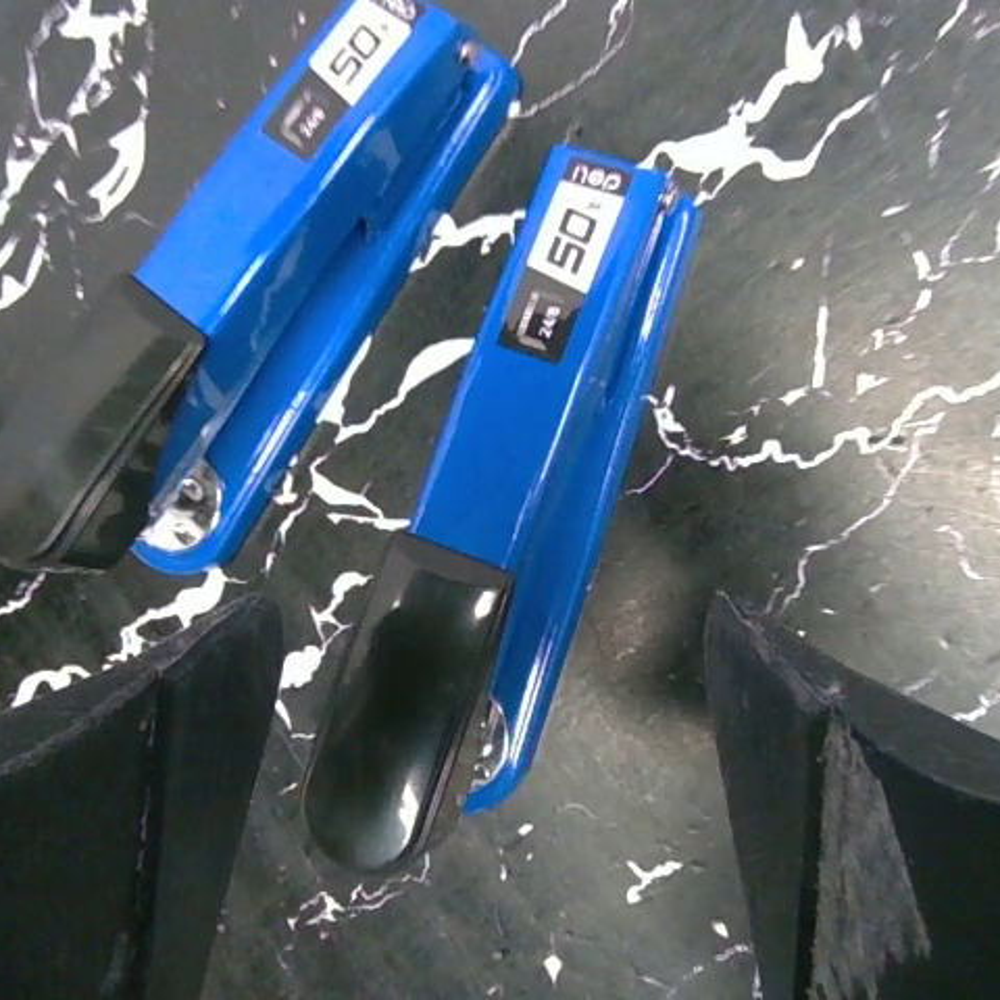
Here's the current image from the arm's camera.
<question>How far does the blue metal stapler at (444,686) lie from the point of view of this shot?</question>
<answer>6.4 inches</answer>
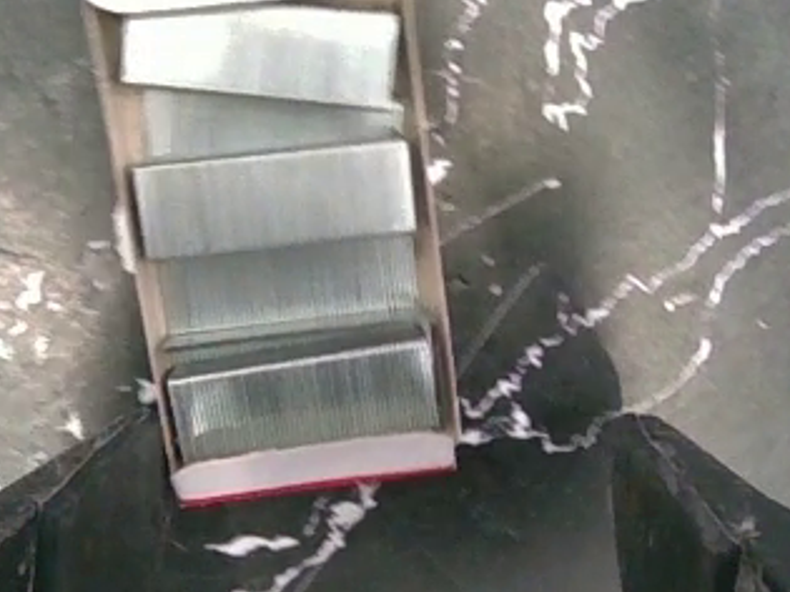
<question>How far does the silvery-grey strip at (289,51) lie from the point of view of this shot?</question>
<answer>5.4 inches</answer>
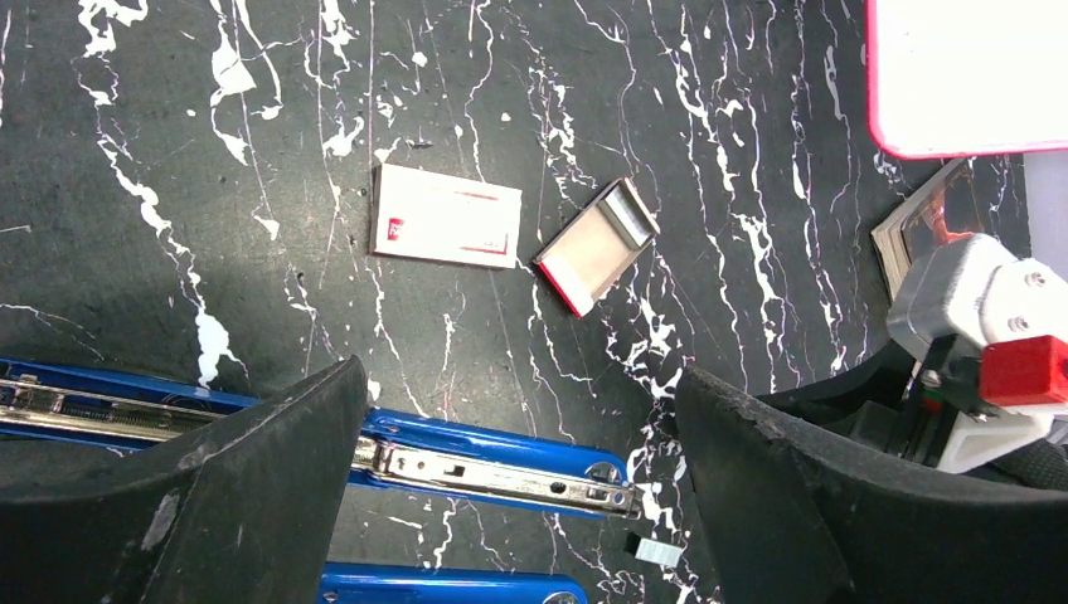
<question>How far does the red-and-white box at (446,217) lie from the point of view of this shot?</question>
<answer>9.8 inches</answer>
